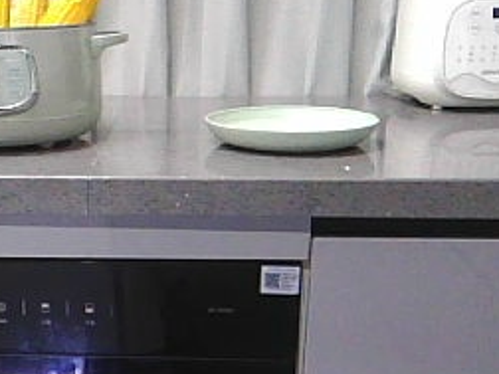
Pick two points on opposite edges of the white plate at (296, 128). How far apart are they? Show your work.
True span ~ 17.8 cm
Edges: (210, 128), (375, 128)
Span in the image = 375 - 210 = 165 px
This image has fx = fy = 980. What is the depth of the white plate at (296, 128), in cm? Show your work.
Depth = focal length * true span / span in the image = 980 * 17.8 / 165 = 105.7 cm
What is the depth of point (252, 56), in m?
1.55
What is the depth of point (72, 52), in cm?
107.8
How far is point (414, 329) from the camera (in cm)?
101.1
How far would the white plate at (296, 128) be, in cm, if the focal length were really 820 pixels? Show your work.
Depth = focal length * true span / span in the image = 820 * 17.8 / 165 = 88.5 cm
